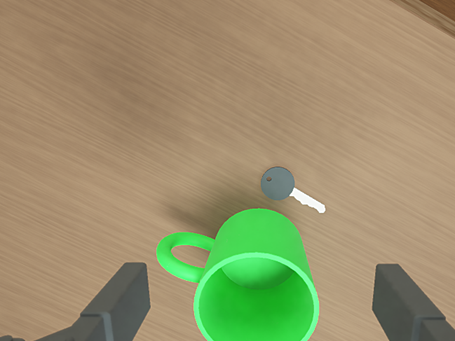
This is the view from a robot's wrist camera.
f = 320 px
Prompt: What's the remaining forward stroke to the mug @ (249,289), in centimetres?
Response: To be level with the mug @ (249,289), the gripper must still advance 12.9 centimetres.

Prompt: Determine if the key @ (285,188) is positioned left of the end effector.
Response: no

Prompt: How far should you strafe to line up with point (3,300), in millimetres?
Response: The side offset from the fingertips to point (3,300) works out to 240 millimetres to the left.

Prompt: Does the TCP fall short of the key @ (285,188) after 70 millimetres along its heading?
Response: yes

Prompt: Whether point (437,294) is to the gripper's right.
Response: yes

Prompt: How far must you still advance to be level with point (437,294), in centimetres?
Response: Only counting the approach direction, point (437,294) is forward of the fingertip plane by 13.2 centimetres.

